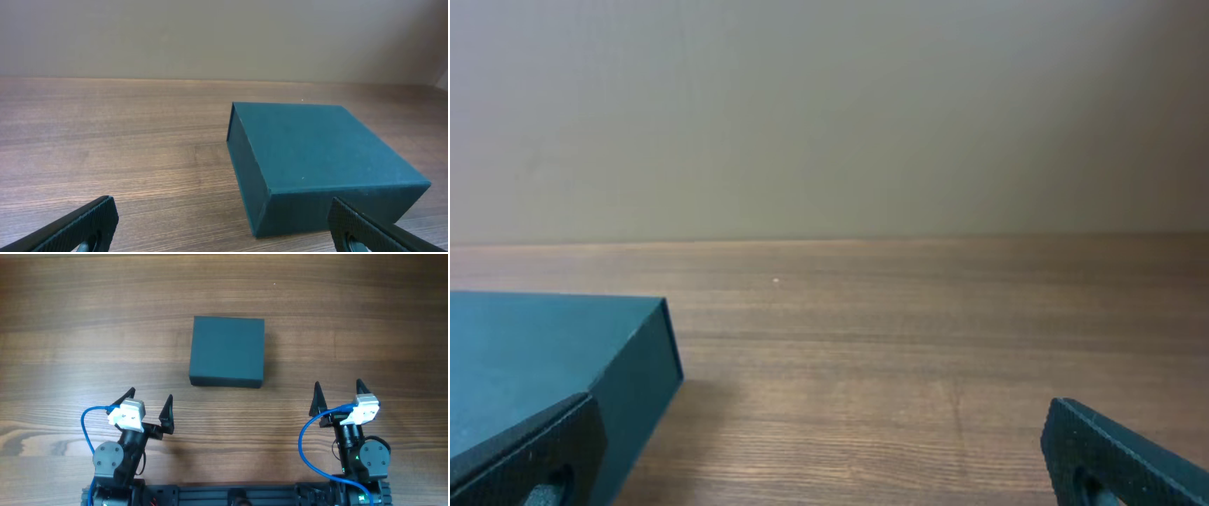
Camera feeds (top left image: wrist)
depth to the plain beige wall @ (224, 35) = 58.3 centimeters
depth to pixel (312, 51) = 66.7 centimeters
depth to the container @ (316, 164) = 25.9 centimeters
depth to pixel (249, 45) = 61.3 centimeters
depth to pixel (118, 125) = 41.0 centimeters
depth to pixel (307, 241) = 26.7 centimeters
